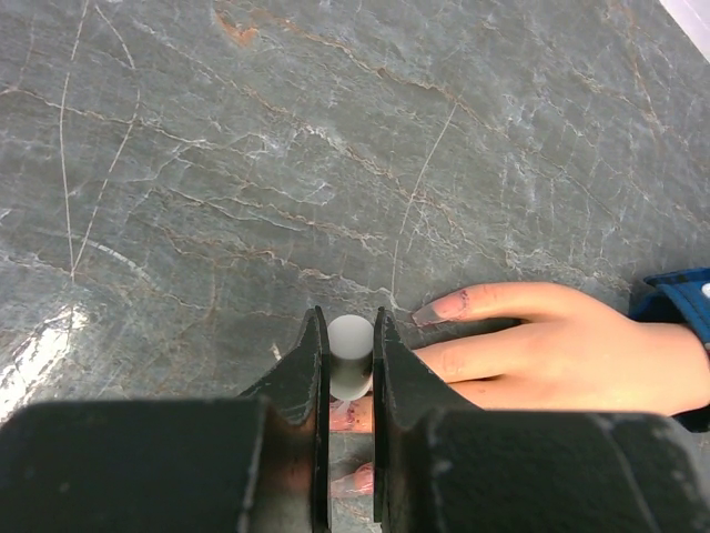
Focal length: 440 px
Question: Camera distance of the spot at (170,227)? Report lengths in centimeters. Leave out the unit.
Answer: 16.5

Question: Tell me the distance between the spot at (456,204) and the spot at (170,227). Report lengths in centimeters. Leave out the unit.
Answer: 13.5

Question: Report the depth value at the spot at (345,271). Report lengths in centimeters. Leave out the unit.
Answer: 19.1

